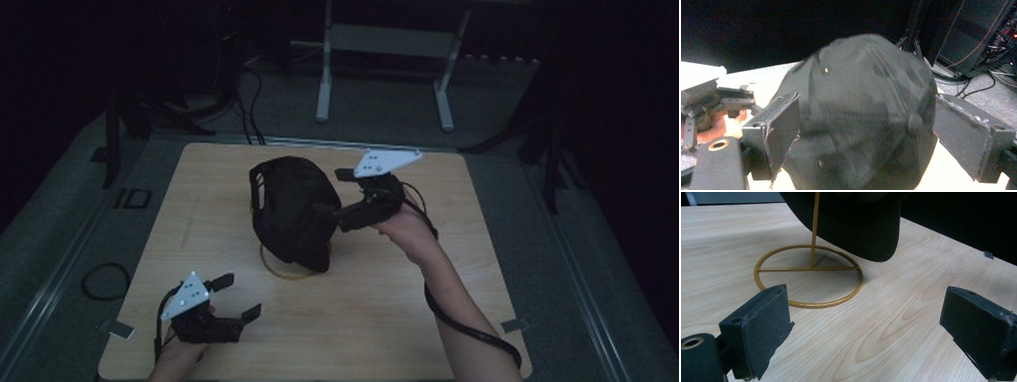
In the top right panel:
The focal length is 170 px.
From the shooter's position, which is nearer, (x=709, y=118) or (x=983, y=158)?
(x=983, y=158)

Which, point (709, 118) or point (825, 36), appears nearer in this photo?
point (709, 118)

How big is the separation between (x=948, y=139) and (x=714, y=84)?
1.028 ft

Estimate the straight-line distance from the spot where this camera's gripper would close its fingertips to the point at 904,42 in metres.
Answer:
1.52

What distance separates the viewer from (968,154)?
0.234 ft

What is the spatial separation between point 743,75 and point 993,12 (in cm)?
173.6

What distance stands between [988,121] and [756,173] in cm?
9.2

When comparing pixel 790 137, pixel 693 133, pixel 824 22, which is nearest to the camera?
pixel 790 137

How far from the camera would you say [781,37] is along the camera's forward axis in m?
1.17

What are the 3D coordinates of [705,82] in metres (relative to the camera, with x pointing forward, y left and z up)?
(0.246, 0.205, 0.017)

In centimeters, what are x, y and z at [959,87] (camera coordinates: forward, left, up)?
(146.7, -95.0, 6.3)

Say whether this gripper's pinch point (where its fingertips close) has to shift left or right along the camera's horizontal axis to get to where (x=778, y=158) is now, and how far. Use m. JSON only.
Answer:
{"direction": "left", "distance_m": 0.039}

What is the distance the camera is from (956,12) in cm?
113.2

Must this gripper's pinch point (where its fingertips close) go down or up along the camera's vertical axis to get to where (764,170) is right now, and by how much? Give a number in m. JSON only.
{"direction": "down", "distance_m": 0.023}

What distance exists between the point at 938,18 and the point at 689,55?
1.66m

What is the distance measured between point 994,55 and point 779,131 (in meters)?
1.95

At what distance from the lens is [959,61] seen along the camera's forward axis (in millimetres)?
1439

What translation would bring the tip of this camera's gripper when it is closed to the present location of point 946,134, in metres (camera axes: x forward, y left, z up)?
(-0.028, -0.039, -0.013)

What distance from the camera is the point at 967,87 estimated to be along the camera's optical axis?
4.834 feet

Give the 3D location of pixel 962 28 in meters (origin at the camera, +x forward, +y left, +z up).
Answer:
(1.318, -0.880, 0.516)

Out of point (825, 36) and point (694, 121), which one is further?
point (825, 36)

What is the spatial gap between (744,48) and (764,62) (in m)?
0.16

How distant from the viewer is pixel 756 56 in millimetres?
1188

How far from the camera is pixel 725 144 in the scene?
0.200ft

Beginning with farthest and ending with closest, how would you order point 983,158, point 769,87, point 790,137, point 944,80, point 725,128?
point 944,80 > point 769,87 > point 725,128 > point 790,137 > point 983,158

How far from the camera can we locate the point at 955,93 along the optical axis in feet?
4.65

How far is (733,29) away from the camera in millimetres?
1016
